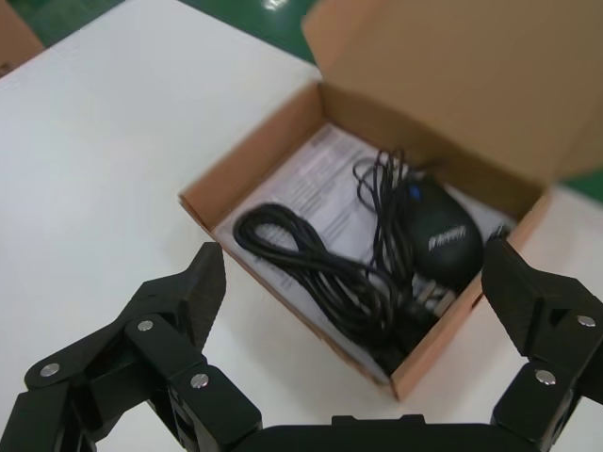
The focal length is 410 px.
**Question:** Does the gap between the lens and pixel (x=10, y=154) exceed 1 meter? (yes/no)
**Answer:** no

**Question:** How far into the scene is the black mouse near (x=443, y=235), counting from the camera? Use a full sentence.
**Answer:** From where the picture was taken, the black mouse near (x=443, y=235) is about 0.303 meters away.

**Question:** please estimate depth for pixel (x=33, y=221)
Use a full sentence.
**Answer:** Looking through the camera, pixel (x=33, y=221) is about 0.500 meters away.

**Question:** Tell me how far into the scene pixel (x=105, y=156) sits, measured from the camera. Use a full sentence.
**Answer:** From where the picture was taken, pixel (x=105, y=156) is about 0.525 meters away.

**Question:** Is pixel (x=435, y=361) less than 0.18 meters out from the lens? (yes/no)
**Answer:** no

